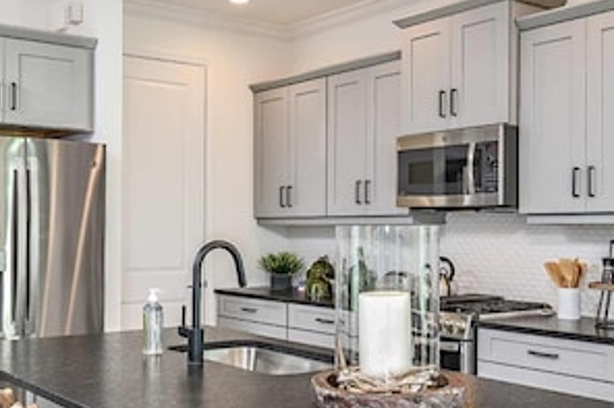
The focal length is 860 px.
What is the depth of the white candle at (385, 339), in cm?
195.5
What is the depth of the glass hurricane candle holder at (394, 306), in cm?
197.7
